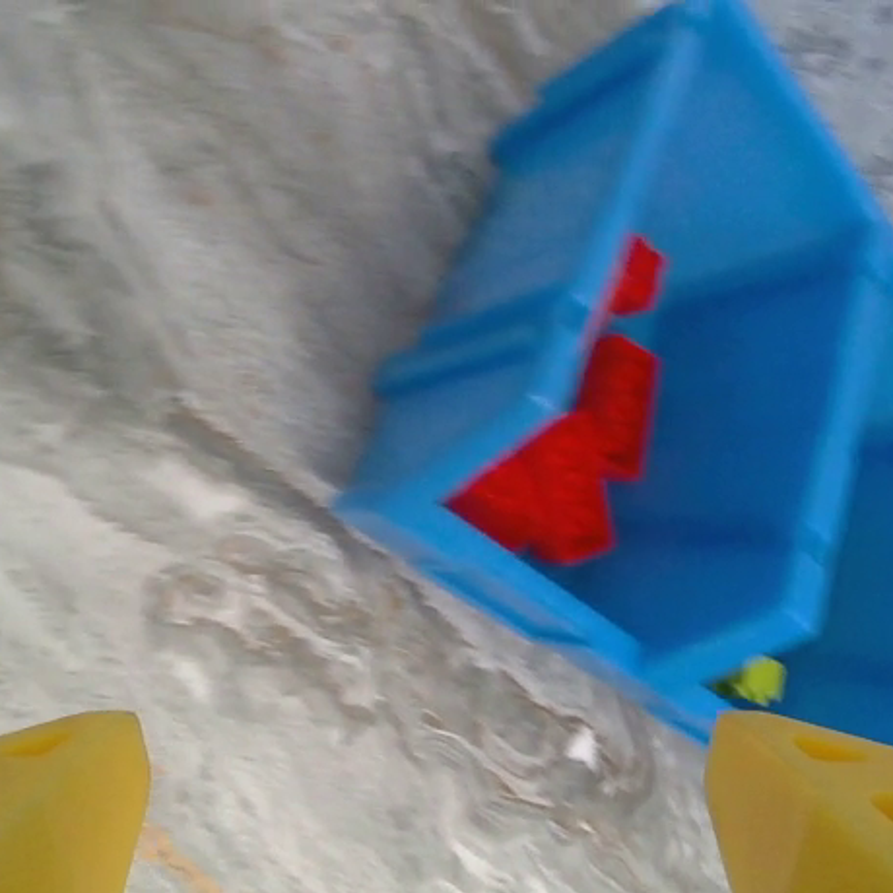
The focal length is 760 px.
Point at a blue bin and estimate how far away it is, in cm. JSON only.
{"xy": [814, 519], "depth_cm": 29.2}
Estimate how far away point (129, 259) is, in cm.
26.1
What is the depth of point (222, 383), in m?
0.277
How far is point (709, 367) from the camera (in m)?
0.374
